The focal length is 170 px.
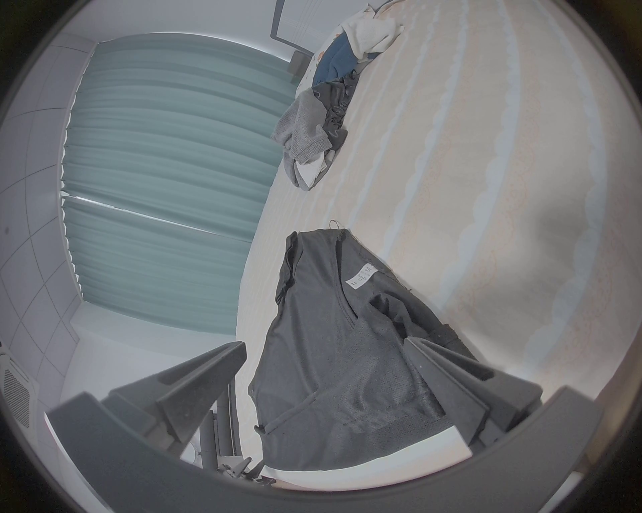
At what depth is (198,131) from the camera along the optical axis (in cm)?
108.8

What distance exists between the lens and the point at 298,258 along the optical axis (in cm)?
35.5

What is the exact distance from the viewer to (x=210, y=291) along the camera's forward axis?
199.7 cm

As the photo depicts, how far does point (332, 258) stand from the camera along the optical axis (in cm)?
24.2

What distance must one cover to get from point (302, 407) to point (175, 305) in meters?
2.587

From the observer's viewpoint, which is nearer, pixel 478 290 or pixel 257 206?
pixel 478 290

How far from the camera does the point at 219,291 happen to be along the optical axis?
6.725ft

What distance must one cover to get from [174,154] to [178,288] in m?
1.559

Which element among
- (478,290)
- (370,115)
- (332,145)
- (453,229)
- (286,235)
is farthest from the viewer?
(286,235)

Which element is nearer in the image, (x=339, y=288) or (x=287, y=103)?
(x=339, y=288)

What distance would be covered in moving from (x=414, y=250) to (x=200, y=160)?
5.856 ft

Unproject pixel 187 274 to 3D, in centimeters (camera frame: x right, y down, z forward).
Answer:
(-158.8, 21.0, 176.0)

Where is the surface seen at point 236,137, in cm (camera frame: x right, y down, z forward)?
(-73.6, -104.0, 124.0)

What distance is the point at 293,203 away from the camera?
0.519 m

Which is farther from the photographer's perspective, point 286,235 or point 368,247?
point 286,235

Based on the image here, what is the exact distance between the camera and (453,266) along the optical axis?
110mm

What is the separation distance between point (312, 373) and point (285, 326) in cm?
13.9

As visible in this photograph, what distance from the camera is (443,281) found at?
4.52 inches

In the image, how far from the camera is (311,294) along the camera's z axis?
277mm

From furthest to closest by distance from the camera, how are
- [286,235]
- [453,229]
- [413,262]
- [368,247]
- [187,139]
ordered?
[187,139] > [286,235] > [368,247] > [413,262] > [453,229]

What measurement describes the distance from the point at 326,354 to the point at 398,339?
0.431 feet

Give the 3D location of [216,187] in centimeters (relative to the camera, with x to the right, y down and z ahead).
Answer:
(-97.1, -63.8, 140.2)

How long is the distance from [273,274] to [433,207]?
48.3cm
